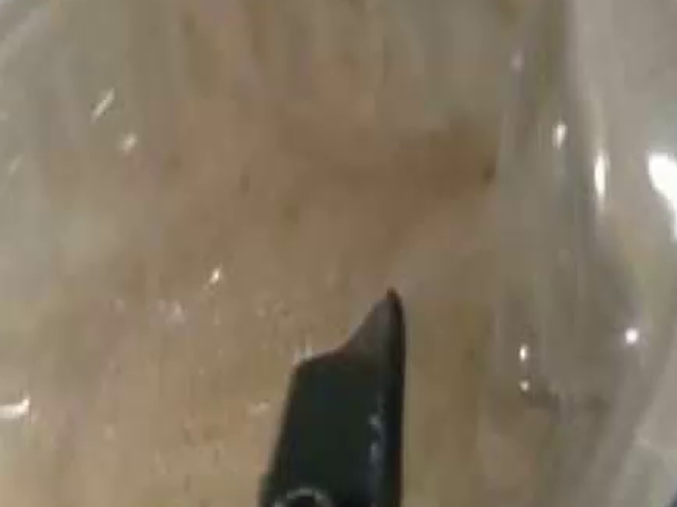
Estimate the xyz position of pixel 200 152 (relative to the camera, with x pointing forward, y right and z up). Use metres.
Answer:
(0.205, -0.035, 0.019)

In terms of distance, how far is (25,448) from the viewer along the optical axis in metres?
0.20

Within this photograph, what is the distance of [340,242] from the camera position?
7.57 inches

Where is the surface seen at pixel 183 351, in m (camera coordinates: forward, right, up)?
(0.206, -0.040, -0.020)

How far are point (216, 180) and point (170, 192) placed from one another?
0.040 ft

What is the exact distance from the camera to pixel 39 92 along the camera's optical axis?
8.25 inches

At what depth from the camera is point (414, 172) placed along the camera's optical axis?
18.6 centimetres

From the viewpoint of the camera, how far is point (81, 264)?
20.6 cm

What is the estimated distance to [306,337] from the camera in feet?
0.64

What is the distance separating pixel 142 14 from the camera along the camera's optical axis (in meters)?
0.20

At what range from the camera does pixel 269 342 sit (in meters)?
0.20
